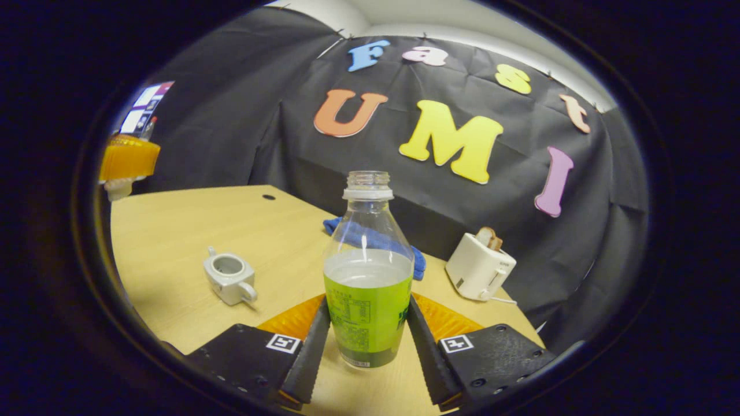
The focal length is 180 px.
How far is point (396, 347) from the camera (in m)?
0.116
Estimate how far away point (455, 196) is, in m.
0.586
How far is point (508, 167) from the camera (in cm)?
50.6
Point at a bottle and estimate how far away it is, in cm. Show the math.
Position in the image: (368, 256)
Opposite edges: (324, 267), (413, 270)
Apparent size = √((413 − 324)² + (270 − 267)²) = 89 px
Real size ≈ 5.3 cm
Depth = focal length × real size ÷ apparent size = 180 × 5.3 ÷ 89 = 10.7 cm
